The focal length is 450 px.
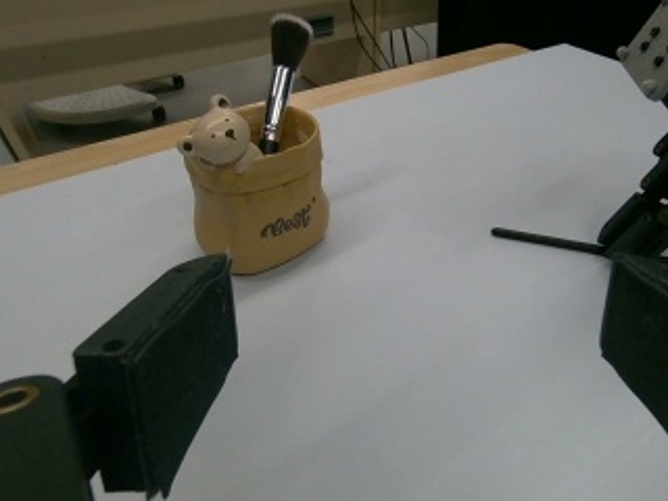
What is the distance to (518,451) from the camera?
19.2 centimetres

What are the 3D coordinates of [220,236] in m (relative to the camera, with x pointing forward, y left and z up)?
(0.268, 0.065, 0.008)

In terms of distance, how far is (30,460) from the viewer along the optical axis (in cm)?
5.3

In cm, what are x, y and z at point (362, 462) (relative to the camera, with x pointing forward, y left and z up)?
(19.4, -1.2, -9.1)

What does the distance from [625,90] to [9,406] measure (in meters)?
0.603

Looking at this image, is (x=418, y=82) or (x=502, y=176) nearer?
(x=502, y=176)

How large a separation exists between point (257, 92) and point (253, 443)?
2067 mm

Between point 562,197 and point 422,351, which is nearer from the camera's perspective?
point 422,351

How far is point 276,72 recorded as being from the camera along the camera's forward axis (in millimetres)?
278

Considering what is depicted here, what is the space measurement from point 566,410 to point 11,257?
0.343 meters

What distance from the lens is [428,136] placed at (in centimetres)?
41.8

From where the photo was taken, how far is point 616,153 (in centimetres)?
38.4

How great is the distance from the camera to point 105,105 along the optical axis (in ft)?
5.691

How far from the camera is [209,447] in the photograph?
20.4 cm

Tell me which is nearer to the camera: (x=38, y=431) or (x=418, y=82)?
(x=38, y=431)

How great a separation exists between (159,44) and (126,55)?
0.314ft

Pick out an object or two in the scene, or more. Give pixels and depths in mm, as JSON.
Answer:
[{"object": "cup", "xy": [255, 199], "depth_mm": 253}, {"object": "brush", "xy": [558, 239], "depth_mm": 292}]

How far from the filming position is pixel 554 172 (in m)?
0.364
